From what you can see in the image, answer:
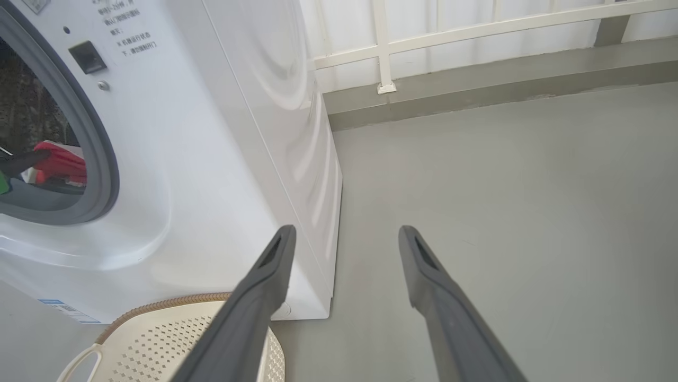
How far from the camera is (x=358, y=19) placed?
2.581 ft

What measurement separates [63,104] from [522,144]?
2.636ft

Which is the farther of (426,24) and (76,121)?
(426,24)

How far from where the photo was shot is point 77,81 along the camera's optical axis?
0.663 ft

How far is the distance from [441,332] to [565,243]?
20.28 inches

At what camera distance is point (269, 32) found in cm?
29.7

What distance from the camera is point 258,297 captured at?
68 millimetres

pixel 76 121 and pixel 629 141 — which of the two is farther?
pixel 629 141

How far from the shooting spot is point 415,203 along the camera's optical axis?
0.575m

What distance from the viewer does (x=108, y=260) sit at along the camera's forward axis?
1.173 ft

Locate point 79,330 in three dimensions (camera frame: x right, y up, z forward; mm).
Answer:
(-562, -304, 537)

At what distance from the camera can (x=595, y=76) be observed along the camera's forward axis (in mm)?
706

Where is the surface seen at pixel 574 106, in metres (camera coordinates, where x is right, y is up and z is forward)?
(0.641, 0.228, 0.680)

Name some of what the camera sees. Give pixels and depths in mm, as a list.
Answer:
- washing machine (212, 159): 222 mm

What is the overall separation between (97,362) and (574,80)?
121.9 centimetres

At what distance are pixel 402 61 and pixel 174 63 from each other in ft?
2.926

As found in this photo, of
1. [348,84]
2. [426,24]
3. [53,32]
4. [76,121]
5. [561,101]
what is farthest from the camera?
[348,84]

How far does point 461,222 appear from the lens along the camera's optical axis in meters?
0.513
